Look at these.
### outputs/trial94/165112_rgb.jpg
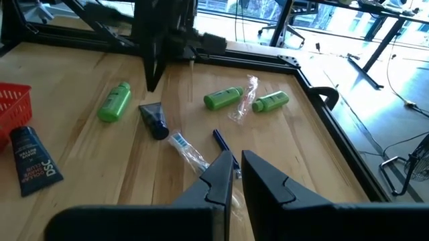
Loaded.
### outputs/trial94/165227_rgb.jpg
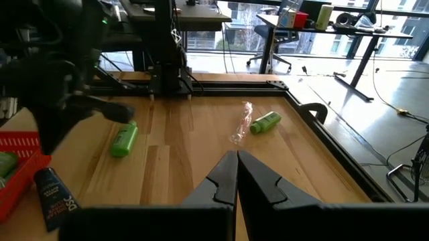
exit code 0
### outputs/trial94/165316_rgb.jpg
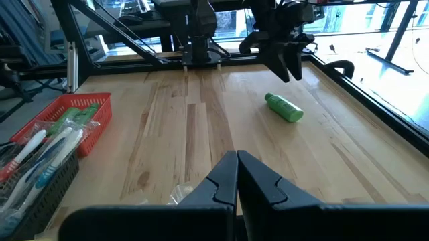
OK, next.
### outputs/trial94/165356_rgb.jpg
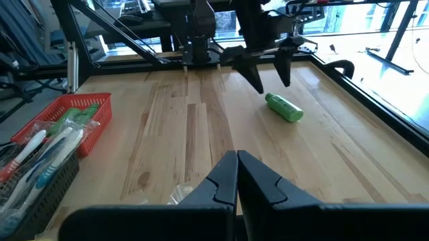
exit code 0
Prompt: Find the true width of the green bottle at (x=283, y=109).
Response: 1.4 inches

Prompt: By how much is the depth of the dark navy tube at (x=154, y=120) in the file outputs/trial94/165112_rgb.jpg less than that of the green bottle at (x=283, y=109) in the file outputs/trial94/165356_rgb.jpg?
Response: 2.8 inches

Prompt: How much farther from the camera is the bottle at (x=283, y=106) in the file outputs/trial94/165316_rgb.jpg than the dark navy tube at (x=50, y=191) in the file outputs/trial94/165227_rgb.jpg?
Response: 5.3 inches

